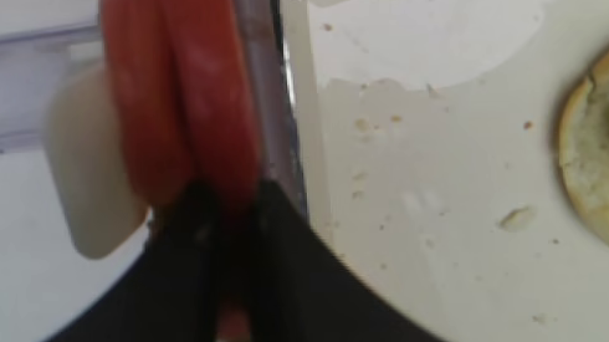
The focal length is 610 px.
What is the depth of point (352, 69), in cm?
17.1
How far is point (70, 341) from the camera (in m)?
0.066
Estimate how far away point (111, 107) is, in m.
0.119
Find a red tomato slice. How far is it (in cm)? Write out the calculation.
Pixel: (139, 60)
Edges: (111, 90), (175, 78)
Apparent size = √((175 − 111)² + (90 − 78)²) = 65 px
True size ≈ 1.1 cm
Depth = focal length × true size / apparent size = 610 × 1.1 / 65 = 10.3 cm
